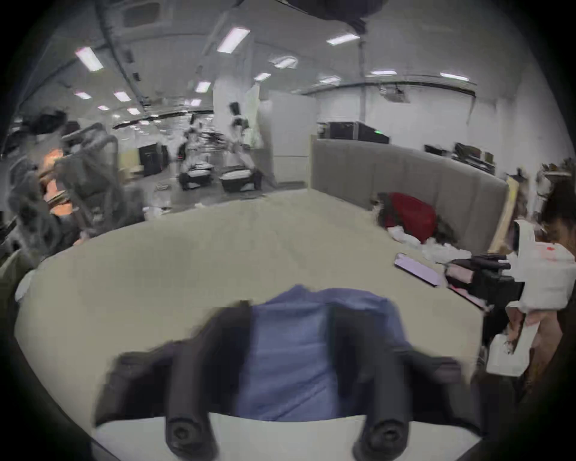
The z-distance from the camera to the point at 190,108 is 481 cm.
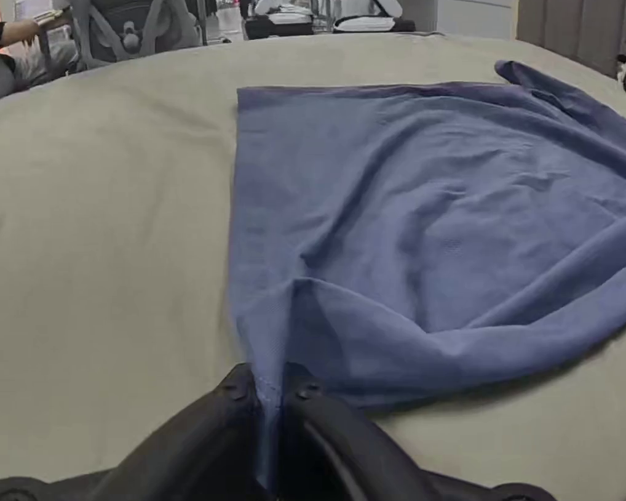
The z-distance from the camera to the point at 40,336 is 16 cm.
